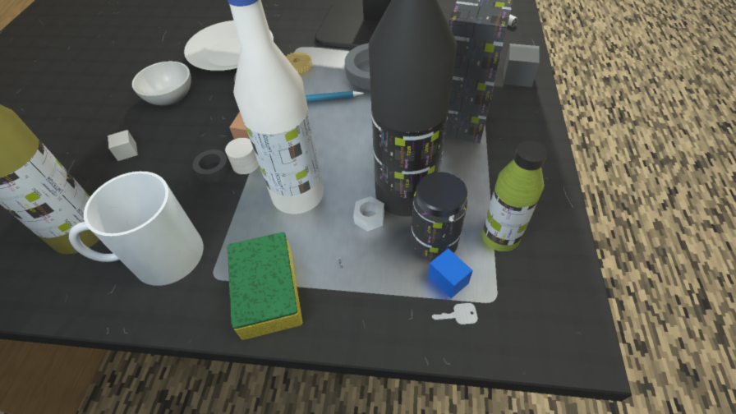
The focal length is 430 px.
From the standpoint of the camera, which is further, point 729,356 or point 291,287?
point 729,356

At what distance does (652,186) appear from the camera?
64.10 inches

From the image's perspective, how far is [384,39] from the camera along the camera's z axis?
1.328 ft

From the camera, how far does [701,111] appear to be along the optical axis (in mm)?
1863

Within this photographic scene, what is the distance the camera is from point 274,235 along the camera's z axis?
532 millimetres

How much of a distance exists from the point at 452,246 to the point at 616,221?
1286 millimetres

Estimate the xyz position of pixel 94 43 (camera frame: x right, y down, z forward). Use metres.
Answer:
(-0.566, -0.337, 0.888)

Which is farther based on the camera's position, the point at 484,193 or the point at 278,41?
the point at 278,41

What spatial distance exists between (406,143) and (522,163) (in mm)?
124

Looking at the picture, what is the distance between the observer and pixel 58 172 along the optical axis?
0.51m

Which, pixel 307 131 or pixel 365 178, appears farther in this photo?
pixel 365 178

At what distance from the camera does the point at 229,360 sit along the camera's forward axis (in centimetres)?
50.0

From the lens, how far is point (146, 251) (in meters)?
0.48

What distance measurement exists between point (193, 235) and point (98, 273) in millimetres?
138

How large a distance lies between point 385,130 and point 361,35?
44.7 centimetres

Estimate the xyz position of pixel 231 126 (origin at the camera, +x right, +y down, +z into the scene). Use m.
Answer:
(-0.216, -0.126, 0.679)

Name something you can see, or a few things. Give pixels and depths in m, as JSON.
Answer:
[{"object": "nut", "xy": [365, 207], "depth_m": 0.589}, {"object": "cylinder", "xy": [241, 156], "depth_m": 0.621}, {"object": "box", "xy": [475, 64], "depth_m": 0.564}]

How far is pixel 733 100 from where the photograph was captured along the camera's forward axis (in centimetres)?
189.5
